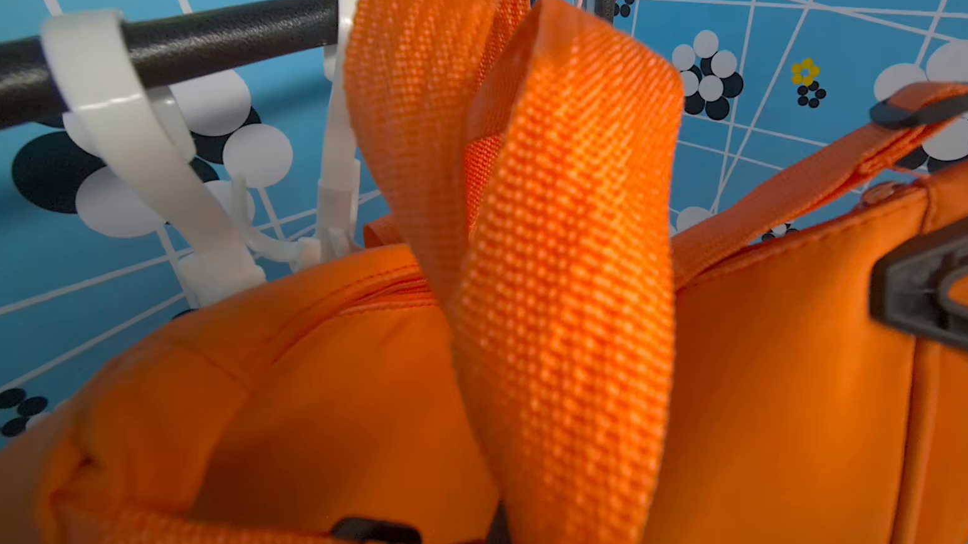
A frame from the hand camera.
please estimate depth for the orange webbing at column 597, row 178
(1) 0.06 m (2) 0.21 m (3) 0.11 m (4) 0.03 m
1
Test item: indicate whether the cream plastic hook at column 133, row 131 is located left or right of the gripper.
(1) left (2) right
1
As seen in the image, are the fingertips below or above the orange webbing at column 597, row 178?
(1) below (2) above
1
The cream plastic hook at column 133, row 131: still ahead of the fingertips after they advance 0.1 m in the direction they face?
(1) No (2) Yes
1
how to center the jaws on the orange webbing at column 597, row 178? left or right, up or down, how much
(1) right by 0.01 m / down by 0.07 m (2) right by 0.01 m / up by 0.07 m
2
